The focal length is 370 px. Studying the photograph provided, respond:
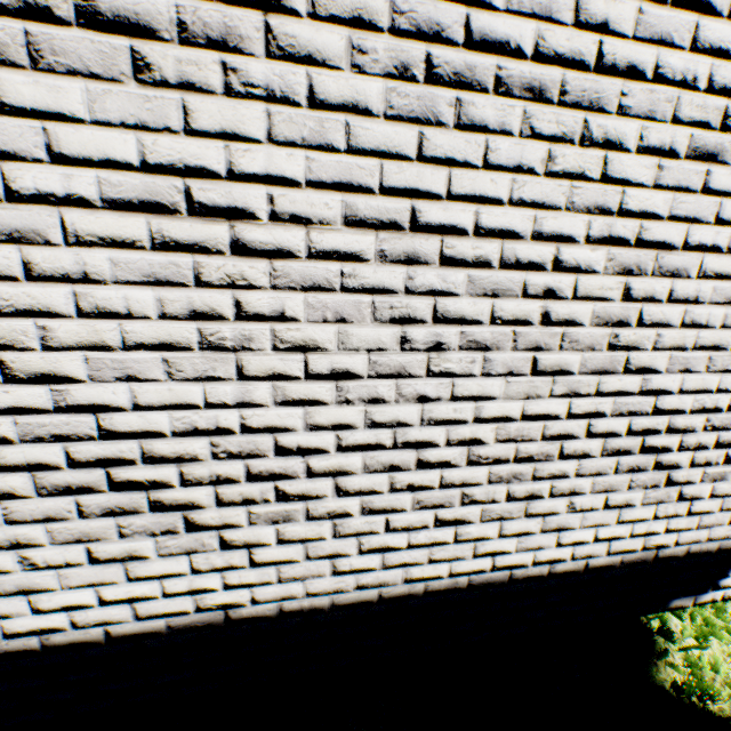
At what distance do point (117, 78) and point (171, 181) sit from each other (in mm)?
289

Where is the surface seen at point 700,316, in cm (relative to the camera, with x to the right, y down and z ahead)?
(163, -24, 178)

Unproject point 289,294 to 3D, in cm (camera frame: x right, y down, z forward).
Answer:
(-28, -27, 136)

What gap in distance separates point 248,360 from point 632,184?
1704 millimetres

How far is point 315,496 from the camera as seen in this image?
166 centimetres

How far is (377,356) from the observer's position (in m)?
1.51

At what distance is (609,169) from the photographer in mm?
1456

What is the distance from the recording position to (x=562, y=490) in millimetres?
1961

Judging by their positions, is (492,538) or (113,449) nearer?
(113,449)

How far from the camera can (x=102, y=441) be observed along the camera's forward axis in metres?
1.39

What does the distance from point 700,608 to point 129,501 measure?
3.76 m

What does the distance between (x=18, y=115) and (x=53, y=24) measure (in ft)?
0.87

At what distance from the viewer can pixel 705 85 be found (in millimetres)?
1428

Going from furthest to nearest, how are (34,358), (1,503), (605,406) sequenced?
(605,406) → (1,503) → (34,358)

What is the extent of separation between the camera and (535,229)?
147 cm

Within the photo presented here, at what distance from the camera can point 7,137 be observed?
106cm

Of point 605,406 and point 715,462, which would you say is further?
point 715,462

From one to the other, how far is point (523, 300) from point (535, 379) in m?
0.39

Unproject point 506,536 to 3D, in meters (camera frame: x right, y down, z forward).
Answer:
(0.77, 0.93, 1.98)

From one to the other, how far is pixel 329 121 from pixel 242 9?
367 millimetres

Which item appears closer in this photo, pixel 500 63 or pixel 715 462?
pixel 500 63

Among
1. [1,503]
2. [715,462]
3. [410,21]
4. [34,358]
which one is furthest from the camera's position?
[715,462]

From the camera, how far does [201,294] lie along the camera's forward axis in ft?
4.25
